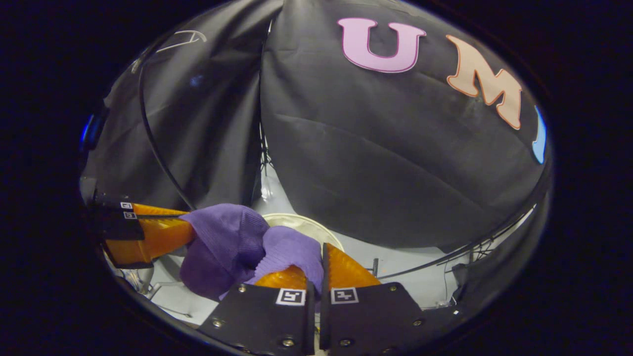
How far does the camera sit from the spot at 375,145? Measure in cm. Around 50.2 centimeters
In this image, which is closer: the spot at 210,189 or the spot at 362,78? The spot at 362,78
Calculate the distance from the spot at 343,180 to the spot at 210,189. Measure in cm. Around 72.5 centimeters
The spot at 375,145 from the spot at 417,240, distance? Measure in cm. Around 63.0 centimeters
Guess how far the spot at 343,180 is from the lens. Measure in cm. Around 66.0 centimeters
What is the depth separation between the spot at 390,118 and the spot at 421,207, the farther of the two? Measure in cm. Around 12.1 centimeters
